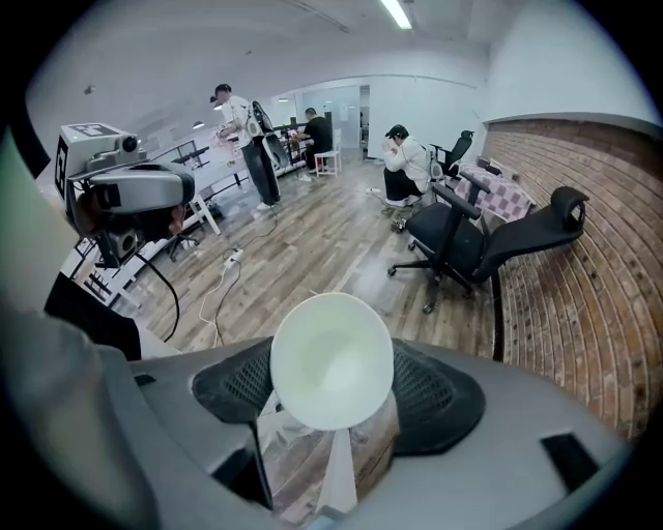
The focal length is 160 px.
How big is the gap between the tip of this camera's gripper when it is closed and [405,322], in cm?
100.9

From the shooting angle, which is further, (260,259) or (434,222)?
(260,259)

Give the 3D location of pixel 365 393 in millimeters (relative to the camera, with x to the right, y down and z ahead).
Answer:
(17, 70, 68)

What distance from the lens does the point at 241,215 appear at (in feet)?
6.497

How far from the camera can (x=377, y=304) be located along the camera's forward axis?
1035mm

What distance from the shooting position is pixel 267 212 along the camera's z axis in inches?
77.79

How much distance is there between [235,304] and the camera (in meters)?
1.071

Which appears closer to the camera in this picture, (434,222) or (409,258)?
(434,222)

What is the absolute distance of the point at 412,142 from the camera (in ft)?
4.302

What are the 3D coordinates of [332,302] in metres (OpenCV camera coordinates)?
(-0.001, 0.024, 0.091)

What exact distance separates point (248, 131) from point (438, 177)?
216.2 cm

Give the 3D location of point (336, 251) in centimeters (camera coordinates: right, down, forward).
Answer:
(2.1, -10.8, 140.7)

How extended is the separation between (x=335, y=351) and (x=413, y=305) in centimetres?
110.5

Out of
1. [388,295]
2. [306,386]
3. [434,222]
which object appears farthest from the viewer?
[388,295]

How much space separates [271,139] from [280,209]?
89.4 cm

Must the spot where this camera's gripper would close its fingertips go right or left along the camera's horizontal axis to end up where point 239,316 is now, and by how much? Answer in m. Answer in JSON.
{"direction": "left", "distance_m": 0.680}

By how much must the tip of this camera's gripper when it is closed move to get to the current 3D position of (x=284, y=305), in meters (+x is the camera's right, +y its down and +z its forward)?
(-0.346, 0.255, 0.958)

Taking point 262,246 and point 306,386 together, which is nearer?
point 306,386

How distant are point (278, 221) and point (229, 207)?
97.8 centimetres

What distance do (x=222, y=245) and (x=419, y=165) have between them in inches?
93.70

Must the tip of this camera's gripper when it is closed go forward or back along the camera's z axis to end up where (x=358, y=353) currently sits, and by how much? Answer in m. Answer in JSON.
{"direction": "back", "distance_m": 0.024}

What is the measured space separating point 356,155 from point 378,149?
92.8 cm

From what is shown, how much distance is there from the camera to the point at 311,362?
79 millimetres

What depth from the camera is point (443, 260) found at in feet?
2.472

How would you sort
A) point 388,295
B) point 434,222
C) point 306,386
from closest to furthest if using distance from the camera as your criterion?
point 306,386
point 434,222
point 388,295

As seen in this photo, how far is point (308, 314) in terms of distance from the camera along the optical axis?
8.9 cm

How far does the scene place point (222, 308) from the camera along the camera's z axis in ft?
3.428
